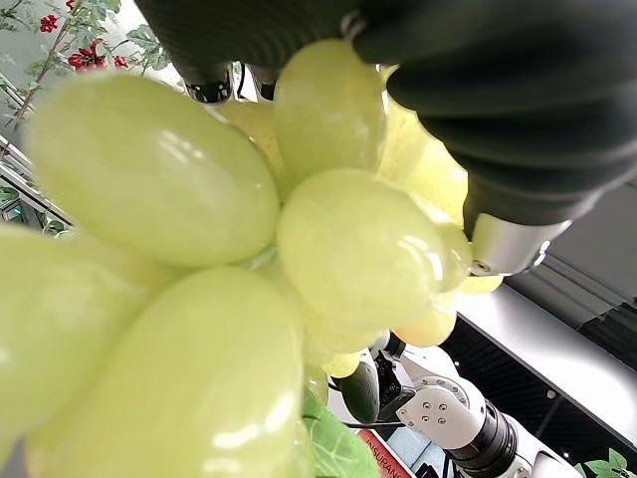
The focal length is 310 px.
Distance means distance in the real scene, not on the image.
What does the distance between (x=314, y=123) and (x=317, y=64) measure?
0.01 metres

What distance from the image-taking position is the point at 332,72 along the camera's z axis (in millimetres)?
61

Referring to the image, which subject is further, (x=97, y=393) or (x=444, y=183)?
(x=444, y=183)

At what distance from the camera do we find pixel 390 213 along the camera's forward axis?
64mm

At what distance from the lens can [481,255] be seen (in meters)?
0.08

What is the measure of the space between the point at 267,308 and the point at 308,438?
0.145ft

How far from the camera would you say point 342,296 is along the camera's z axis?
66mm

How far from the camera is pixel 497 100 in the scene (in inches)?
1.84

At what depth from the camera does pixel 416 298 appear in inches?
2.64

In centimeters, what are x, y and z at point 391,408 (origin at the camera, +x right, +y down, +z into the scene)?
(5.3, 12.0, 24.7)

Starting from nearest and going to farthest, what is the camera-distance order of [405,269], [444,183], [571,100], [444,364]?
[571,100], [405,269], [444,183], [444,364]

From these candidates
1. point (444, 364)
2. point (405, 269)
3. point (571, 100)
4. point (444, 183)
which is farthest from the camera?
point (444, 364)

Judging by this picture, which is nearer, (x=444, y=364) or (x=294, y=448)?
(x=294, y=448)

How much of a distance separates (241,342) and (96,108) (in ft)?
0.15

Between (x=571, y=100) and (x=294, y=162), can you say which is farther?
(x=294, y=162)

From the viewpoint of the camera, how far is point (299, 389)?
0.07m

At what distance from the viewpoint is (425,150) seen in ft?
0.31

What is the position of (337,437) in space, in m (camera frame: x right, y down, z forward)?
(0.005, 0.073, 0.127)

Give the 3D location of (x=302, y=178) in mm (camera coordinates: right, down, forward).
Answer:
(-6, -19, 77)

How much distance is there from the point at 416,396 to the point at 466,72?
0.810 ft

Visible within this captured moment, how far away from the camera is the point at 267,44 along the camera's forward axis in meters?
0.07

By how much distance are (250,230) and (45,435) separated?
0.06 metres
